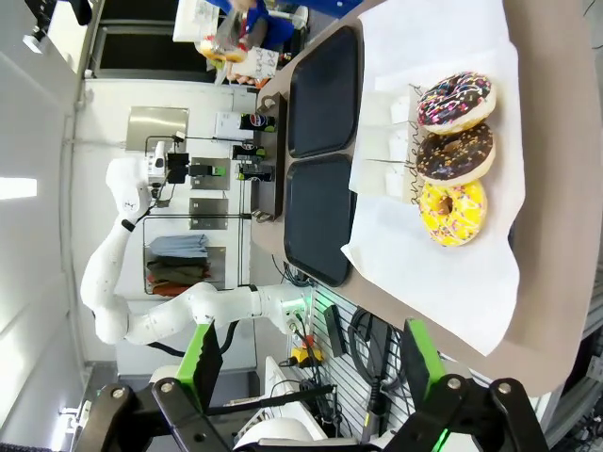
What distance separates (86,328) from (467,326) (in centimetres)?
510.7

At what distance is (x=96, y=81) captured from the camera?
3.77m

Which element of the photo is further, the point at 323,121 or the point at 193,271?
the point at 193,271

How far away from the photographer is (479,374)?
35.3 cm

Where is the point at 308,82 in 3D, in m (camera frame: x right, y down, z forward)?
(0.016, -0.376, 0.797)

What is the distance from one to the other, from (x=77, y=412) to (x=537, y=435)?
15.415ft

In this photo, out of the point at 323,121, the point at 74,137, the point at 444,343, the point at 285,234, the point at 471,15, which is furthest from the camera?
the point at 74,137

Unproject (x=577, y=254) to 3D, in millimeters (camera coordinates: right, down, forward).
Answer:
(258, 21, 245)

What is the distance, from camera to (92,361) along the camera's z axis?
4119mm

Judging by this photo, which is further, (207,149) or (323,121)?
(207,149)

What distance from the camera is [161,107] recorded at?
162.96 inches

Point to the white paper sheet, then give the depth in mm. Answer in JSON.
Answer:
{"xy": [443, 273], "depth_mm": 394}

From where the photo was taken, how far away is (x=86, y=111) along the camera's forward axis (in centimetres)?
378.6

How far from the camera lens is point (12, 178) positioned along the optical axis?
2303mm

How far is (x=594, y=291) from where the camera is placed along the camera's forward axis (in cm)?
23.2

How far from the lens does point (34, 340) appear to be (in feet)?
8.58

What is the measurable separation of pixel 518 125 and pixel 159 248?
15.044 feet

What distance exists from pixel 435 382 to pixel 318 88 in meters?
0.75
